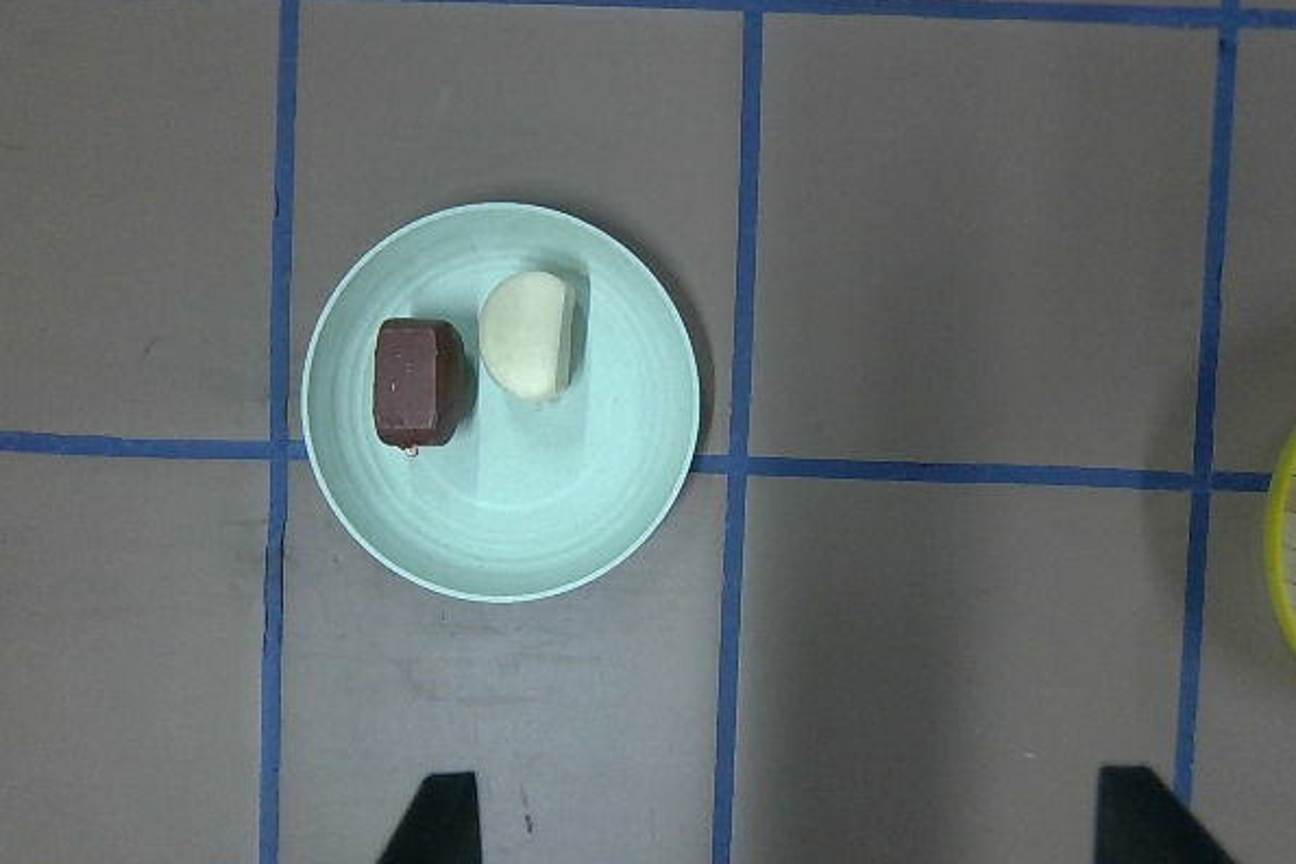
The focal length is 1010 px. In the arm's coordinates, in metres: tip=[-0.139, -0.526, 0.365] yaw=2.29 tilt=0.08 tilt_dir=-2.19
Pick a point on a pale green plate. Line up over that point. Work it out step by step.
Pale green plate: pixel (545, 492)
Going straight down, the gripper lands at: (741, 524)
Error right in the image ≈ -0.102 m
Error up in the image ≈ 0.017 m
Image right, in the arm's axes = (cos(yaw), sin(yaw)) = (cos(2.29), sin(2.29)) = (-0.659, 0.752)
Image up, in the arm's axes = (-sin(yaw), cos(yaw)) = (-0.752, -0.659)
Move = error right × image right + error up × image up = -0.102 × (-0.659, 0.752) + 0.017 × (-0.752, -0.659) = (0.054, -0.088) m
New position = tip + move = (-0.139, -0.526) + (0.054, -0.088) = (-0.085, -0.614) m
Distance to move = √(0.054² + (-0.088)²) = 0.103 m
Already lined up (within 0.02 m)? 0.103 ≥ 0.02, so no
